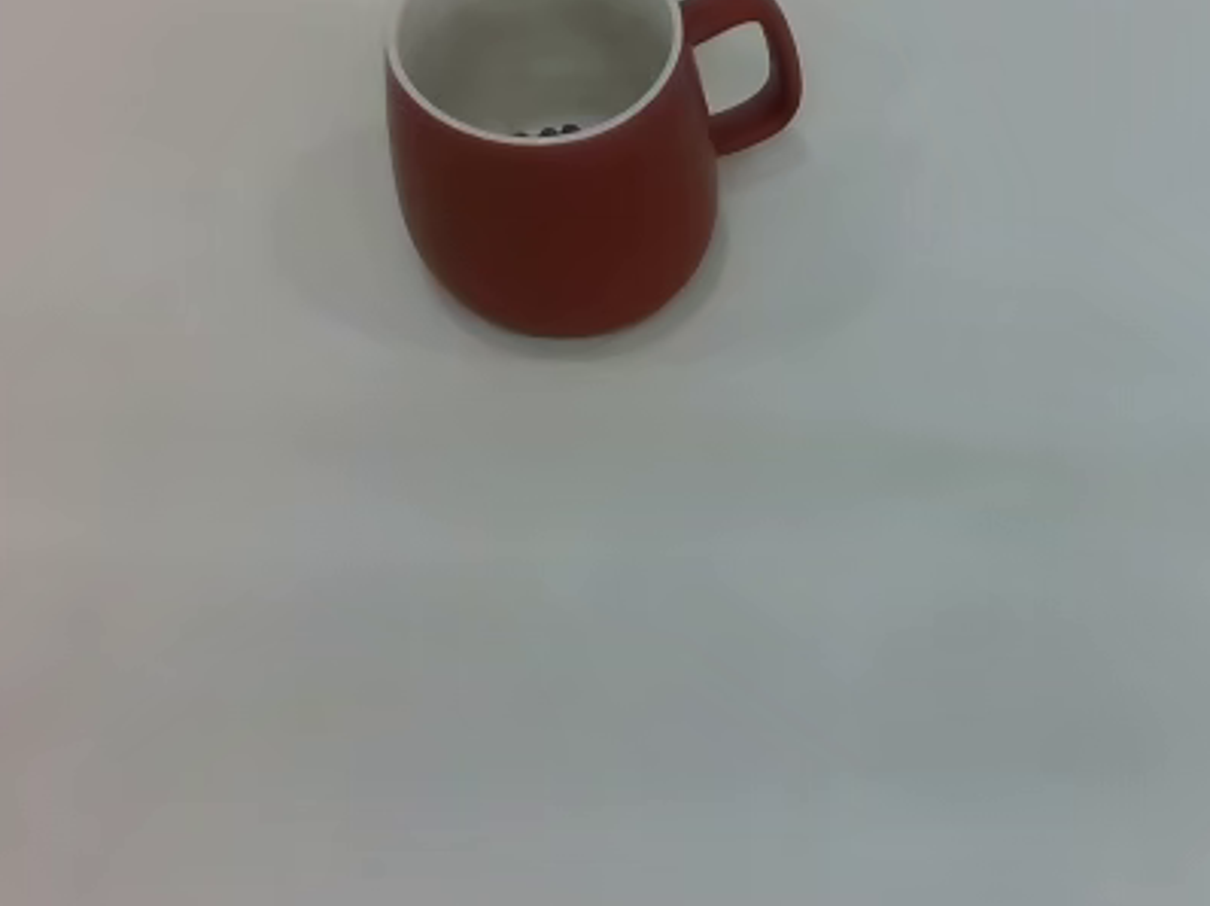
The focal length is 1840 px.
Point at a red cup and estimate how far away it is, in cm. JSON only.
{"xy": [597, 211], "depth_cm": 50.7}
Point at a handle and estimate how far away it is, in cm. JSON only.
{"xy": [728, 4], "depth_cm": 56.3}
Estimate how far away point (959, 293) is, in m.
0.566
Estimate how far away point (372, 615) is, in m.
0.510
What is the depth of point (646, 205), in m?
0.516
